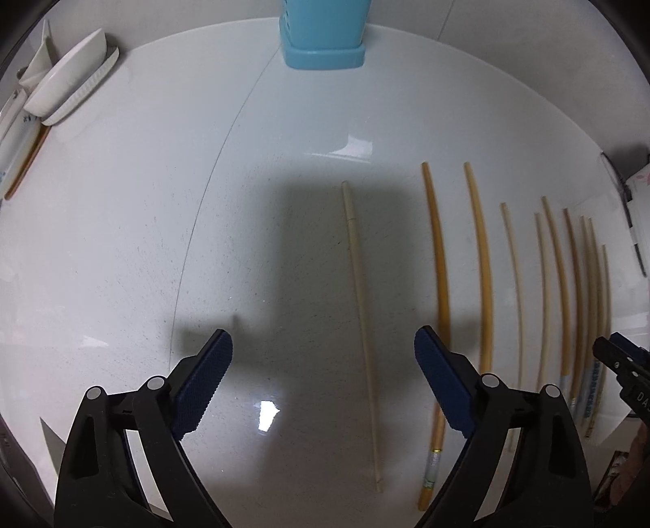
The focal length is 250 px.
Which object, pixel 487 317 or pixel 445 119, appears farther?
pixel 445 119

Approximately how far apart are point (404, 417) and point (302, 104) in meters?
0.199

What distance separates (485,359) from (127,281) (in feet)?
0.690

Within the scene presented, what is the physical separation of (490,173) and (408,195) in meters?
0.079

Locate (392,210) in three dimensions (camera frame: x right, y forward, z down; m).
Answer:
(0.035, 0.127, -0.030)

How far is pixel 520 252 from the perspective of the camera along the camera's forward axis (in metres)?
0.130

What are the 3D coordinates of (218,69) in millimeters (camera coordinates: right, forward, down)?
(-96, 150, -175)

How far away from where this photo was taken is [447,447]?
99 millimetres

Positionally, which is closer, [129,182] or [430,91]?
[129,182]

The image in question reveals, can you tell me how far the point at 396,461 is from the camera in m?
0.097

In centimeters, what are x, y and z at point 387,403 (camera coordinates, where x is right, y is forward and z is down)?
(2.9, 10.5, 6.7)

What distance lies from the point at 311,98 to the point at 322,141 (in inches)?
1.78

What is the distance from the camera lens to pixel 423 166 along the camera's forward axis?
0.448ft

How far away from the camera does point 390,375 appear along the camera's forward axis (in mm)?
108

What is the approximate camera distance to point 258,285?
0.114 meters

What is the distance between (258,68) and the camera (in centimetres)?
15.1

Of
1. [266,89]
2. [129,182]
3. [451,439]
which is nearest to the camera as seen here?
[451,439]

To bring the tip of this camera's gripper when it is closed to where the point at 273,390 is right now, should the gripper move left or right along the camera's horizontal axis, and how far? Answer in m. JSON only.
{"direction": "left", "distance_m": 0.025}

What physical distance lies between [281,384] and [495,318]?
0.123 metres

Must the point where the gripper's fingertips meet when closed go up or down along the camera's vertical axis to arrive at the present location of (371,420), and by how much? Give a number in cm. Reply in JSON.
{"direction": "down", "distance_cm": 4.1}

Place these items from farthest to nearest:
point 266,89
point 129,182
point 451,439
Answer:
1. point 266,89
2. point 129,182
3. point 451,439

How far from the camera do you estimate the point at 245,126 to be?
0.442ft

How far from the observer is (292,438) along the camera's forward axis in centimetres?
9.8

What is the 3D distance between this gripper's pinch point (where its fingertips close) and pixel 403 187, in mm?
91

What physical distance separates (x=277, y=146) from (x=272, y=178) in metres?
0.024

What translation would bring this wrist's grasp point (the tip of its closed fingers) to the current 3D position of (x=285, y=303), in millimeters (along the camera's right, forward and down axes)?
(-19, -18, -18)

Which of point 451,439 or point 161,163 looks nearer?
point 451,439
